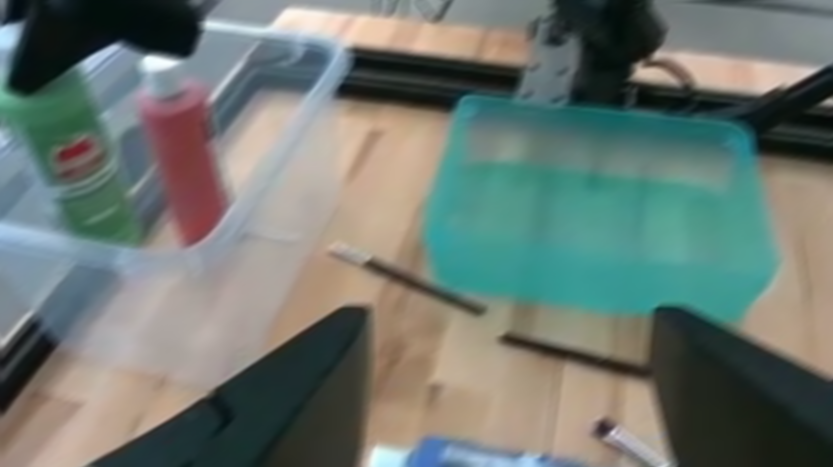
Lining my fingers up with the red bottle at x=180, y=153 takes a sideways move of 20 centimeters to the left.
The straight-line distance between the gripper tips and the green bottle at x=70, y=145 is 38 centimeters.
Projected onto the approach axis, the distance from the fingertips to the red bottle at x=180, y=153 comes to 38 centimeters.
